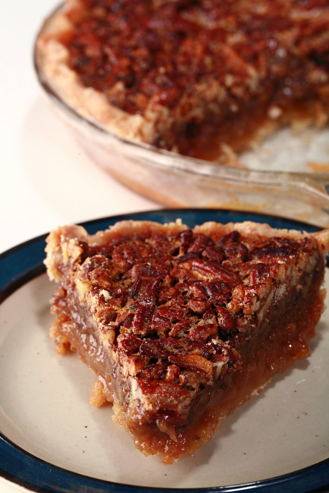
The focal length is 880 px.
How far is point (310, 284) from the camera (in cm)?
35.0
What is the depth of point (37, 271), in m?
0.363
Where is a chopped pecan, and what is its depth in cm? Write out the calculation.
Position in the image: (215, 271)
Endpoints: (185, 262), (240, 281)
Apparent span = sqrt((240 - 185)**2 + (281 - 262)**2) = 58 px
Real span ~ 2.2 cm
Distance from the camera = focal length * real span / apparent span = 880 * 2.2 / 58 = 33.4 cm
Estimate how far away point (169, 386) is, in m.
0.291
